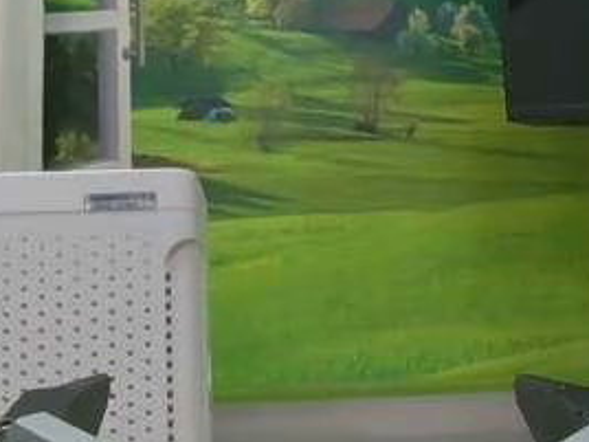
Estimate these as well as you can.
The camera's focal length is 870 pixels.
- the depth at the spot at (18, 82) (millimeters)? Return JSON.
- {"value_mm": 1255}
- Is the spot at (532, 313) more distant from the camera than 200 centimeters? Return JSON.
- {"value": false}
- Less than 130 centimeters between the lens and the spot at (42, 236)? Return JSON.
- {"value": true}
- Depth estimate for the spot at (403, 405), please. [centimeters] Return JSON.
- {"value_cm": 134.9}
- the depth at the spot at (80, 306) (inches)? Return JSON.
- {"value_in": 32.6}
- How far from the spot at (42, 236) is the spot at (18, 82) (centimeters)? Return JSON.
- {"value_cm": 50.2}
